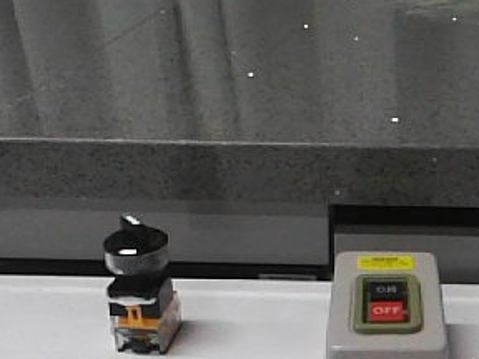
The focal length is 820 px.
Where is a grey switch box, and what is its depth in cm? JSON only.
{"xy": [388, 344], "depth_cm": 38.1}
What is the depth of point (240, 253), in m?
0.542
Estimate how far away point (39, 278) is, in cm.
54.7
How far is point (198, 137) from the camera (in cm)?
50.4
